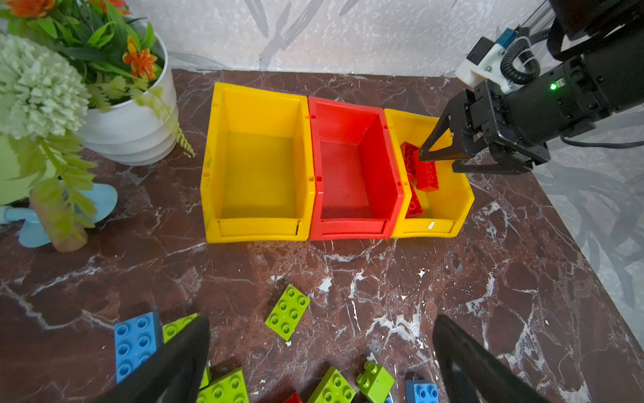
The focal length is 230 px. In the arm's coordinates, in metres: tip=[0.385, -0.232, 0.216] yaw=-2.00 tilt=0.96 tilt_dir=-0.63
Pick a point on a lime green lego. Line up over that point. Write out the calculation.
Lime green lego: pixel (285, 316)
Spot straight below the gripper: (274, 325)
Gap right in the picture ≈ 0.013 m
Gap up in the picture ≈ 0.008 m
Picture right, in the arm's axes = (cos(yaw), sin(yaw)) = (cos(-2.00), sin(-2.00)) = (-0.416, -0.909)
Picture up, in the arm's axes = (-sin(yaw), cos(yaw)) = (0.909, -0.416)
Move = gap right × picture right + gap up × picture up = 0.013 × (-0.416, -0.909) + 0.008 × (0.909, -0.416) = (0.002, -0.015) m
New position = tip + move = (0.385, -0.232) + (0.002, -0.015) = (0.387, -0.247) m
Distance to move = √(0.002² + (-0.015)²) = 0.015 m
Lined up before moving (within 0.02 m)? 0.015 < 0.02, so yes
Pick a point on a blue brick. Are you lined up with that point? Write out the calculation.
Blue brick: pixel (137, 333)
Spot straight below the gripper: (274, 325)
Gap right in the picture ≈ -0.131 m
Gap up in the picture ≈ -0.005 m
Picture right, in the arm's axes = (cos(yaw), sin(yaw)) = (cos(-2.00), sin(-2.00)) = (-0.416, -0.909)
Picture up, in the arm's axes = (-sin(yaw), cos(yaw)) = (0.909, -0.416)
Move = gap right × picture right + gap up × picture up = -0.131 × (-0.416, -0.909) + (-0.005) × (0.909, -0.416) = (0.050, 0.121) m
New position = tip + move = (0.385, -0.232) + (0.050, 0.121) = (0.435, -0.111) m
Distance to move = √(0.050² + 0.121²) = 0.131 m
Lined up (within 0.02 m)? 0.131 ≥ 0.02, so no
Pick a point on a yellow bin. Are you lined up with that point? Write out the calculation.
Yellow bin: pixel (258, 185)
Spot straight below the gripper: (274, 325)
Gap right in the picture ≈ -0.034 m
Gap up in the picture ≈ 0.169 m
Picture right, in the arm's axes = (cos(yaw), sin(yaw)) = (cos(-2.00), sin(-2.00)) = (-0.416, -0.909)
Picture up, in the arm's axes = (-sin(yaw), cos(yaw)) = (0.909, -0.416)
Move = gap right × picture right + gap up × picture up = -0.034 × (-0.416, -0.909) + 0.169 × (0.909, -0.416) = (0.168, -0.039) m
New position = tip + move = (0.385, -0.232) + (0.168, -0.039) = (0.553, -0.271) m
Distance to move = √(0.168² + (-0.039)²) = 0.172 m
Lined up (within 0.02 m)? 0.172 ≥ 0.02, so no
